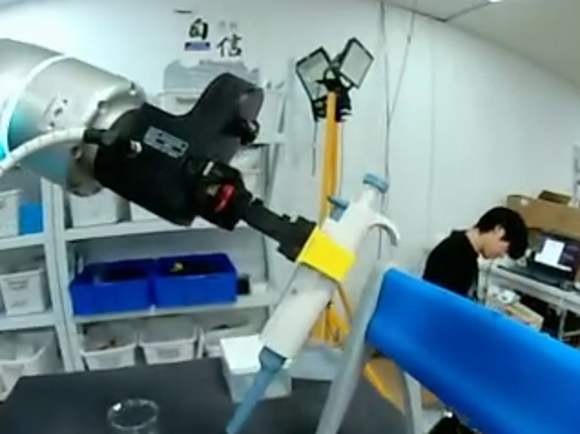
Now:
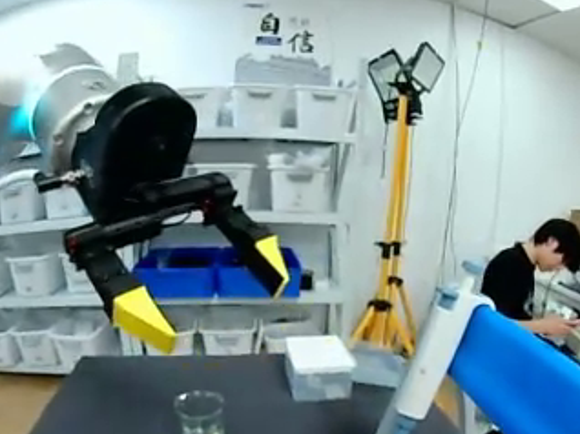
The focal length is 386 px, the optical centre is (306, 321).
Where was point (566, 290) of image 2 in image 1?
[506, 273]
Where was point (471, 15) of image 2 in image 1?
[400, 10]
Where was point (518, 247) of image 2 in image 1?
[459, 236]
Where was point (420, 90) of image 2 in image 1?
[348, 86]
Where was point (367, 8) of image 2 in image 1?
[296, 8]
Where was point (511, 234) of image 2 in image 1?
[444, 222]
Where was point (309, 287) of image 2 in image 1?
[245, 291]
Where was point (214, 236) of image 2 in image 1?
[147, 247]
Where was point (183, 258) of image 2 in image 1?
[118, 271]
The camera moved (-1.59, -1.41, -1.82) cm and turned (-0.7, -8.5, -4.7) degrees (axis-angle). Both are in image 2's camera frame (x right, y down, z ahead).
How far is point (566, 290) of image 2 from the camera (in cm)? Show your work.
Match in image 1: (506, 273)
Lens distortion: too large to triangulate
Depth: about 164.8 cm
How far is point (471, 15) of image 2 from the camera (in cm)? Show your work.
Match in image 1: (400, 10)
Lens distortion: too large to triangulate
Depth: about 197.7 cm
